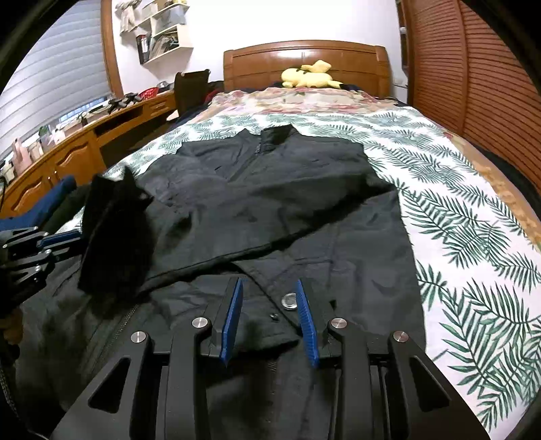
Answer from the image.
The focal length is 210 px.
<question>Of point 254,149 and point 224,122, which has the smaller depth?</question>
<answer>Point 254,149.</answer>
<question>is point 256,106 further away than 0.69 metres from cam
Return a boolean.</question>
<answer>True</answer>
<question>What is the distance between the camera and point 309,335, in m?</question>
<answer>Approximately 0.078 metres.</answer>
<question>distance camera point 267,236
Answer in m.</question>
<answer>Approximately 0.197 metres.</answer>
